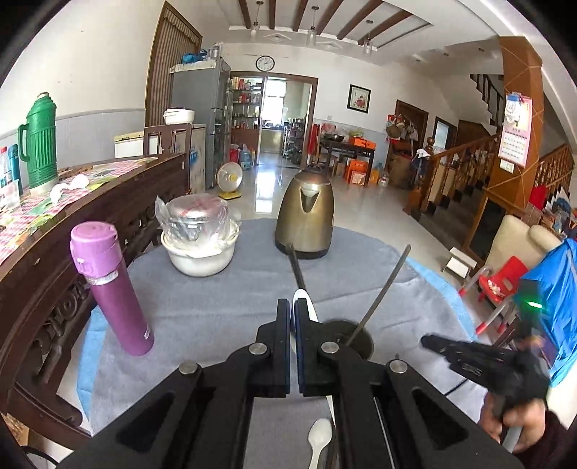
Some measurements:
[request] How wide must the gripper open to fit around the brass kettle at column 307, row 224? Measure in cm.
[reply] 13.8 centimetres
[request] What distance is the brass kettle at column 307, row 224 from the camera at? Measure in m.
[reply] 0.530 metres
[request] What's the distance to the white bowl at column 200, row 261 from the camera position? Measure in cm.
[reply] 42.7 centimetres
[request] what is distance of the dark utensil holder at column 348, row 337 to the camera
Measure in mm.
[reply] 270 millimetres
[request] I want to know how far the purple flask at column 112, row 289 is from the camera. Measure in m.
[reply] 0.206 metres
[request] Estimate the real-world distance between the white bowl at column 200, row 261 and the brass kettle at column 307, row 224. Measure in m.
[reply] 0.260 metres
